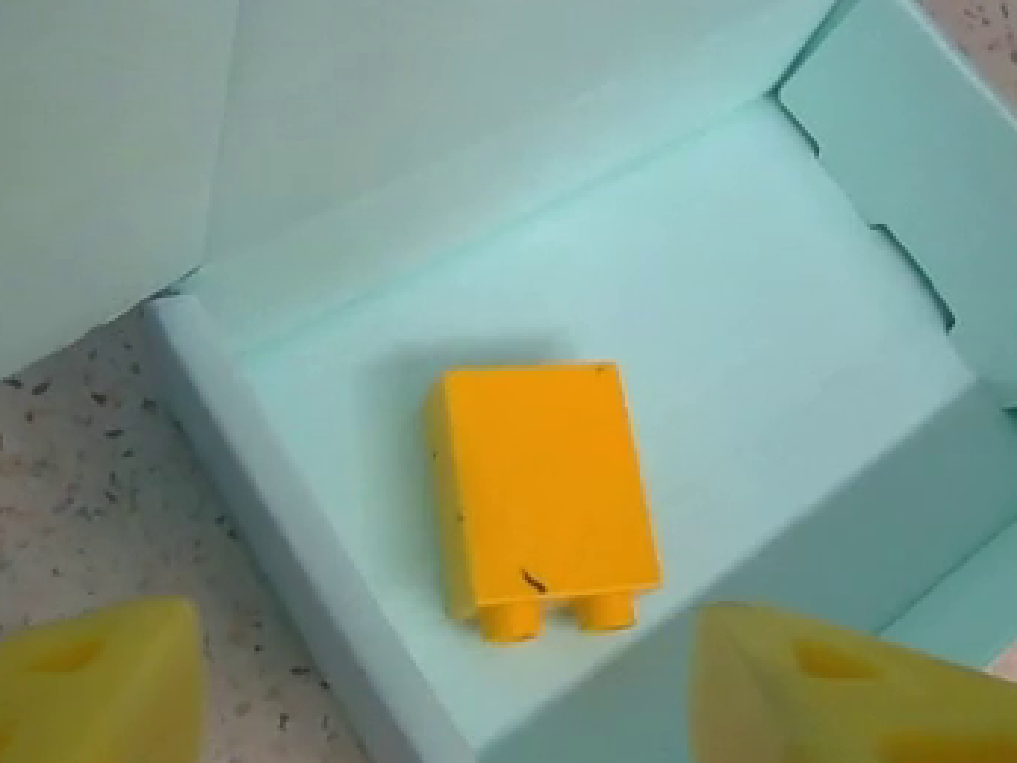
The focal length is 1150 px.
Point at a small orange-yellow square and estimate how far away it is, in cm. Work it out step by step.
Position in the image: (535, 446)
Edge pixels: (529, 371), (556, 602)
Size in the image = √((556 − 529)² + (602 − 371)²) = 233 px
Real size ≈ 3.7 cm
Distance = focal length × real size ÷ size in the image = 1150 × 3.7 ÷ 233 = 18.3 cm
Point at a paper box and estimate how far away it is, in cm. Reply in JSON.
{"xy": [431, 27], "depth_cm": 13.3}
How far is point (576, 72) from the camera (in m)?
0.172
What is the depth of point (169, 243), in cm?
14.2
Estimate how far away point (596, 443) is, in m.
0.190
